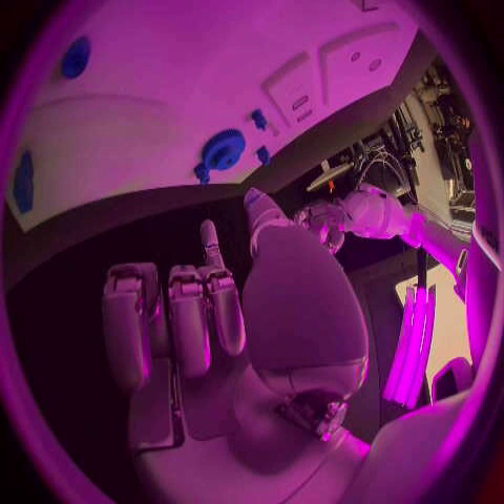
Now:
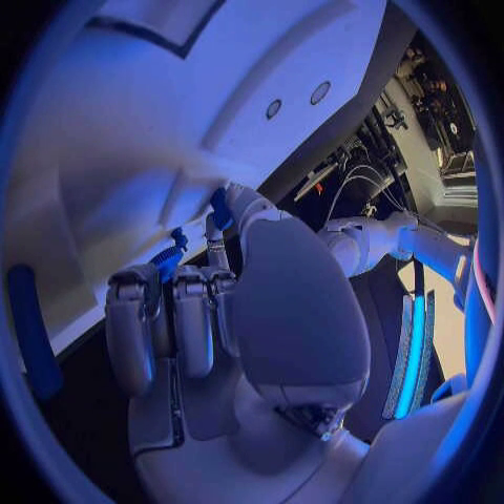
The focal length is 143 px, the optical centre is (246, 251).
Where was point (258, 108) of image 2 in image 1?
[351, 51]
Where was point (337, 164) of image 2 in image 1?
[353, 164]
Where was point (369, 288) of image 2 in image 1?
[365, 294]
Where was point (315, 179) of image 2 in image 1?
[329, 173]
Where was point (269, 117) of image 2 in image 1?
[351, 60]
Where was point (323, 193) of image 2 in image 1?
[334, 192]
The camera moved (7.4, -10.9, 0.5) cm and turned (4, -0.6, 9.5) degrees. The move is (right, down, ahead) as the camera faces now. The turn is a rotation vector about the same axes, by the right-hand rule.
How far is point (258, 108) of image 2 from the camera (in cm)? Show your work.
In image 1: (351, 51)
Lens distortion: too large to triangulate
Depth ≈ 6.9 cm
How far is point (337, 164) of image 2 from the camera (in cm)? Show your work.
In image 1: (353, 164)
Lens distortion: too large to triangulate
Depth ≈ 117.5 cm
